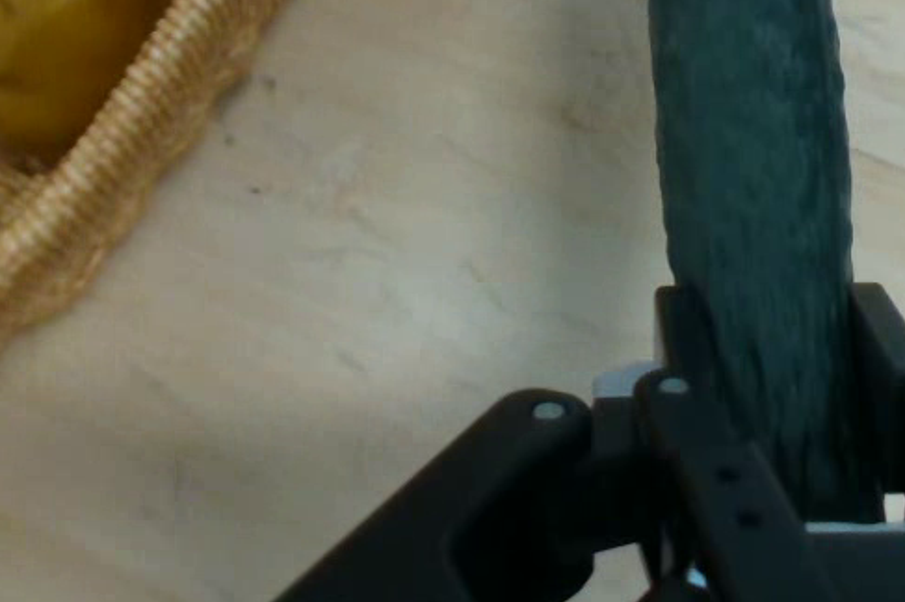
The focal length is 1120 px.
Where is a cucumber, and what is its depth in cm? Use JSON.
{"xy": [753, 158], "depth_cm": 18.7}
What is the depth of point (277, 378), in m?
0.279
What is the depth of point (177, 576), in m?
0.263
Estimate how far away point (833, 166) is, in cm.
19.1
